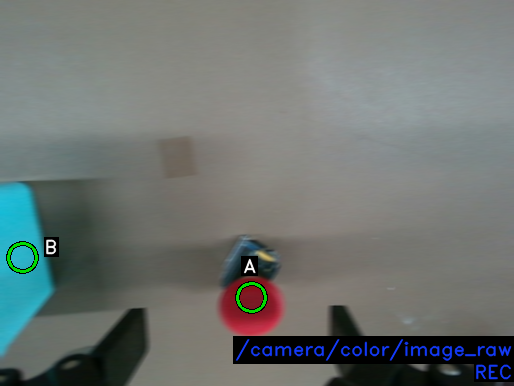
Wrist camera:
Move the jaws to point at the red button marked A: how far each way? 0.2 in right, then 0.1 in up
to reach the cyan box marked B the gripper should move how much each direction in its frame 6.0 in left, then 0.6 in up, then 1.9 in forward
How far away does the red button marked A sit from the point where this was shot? Around 7.1 in
